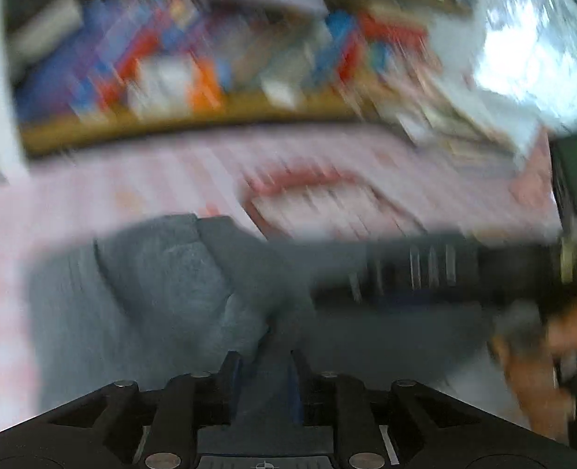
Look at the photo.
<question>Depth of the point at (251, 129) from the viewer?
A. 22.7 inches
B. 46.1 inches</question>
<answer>A</answer>
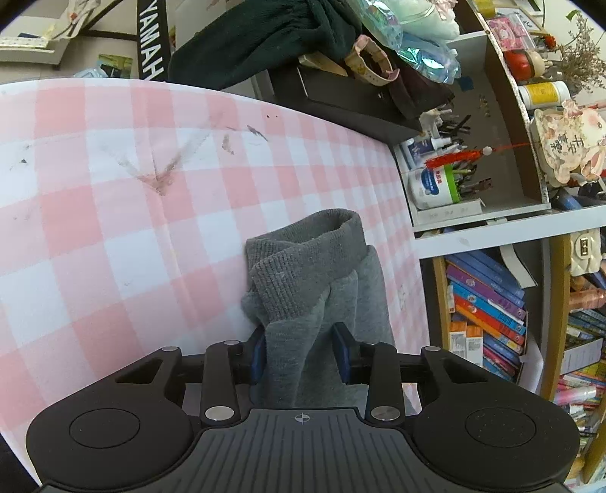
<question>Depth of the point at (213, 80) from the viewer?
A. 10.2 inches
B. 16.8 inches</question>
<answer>A</answer>
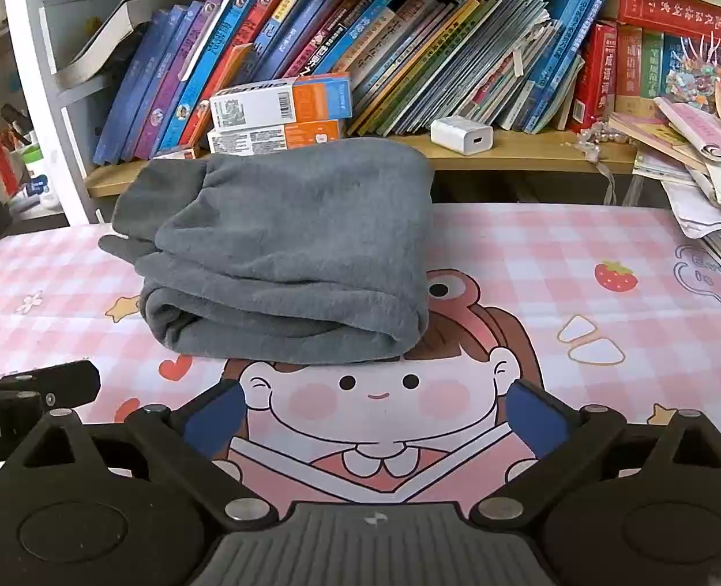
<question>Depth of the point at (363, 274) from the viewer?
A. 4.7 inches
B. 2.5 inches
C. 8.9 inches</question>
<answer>C</answer>
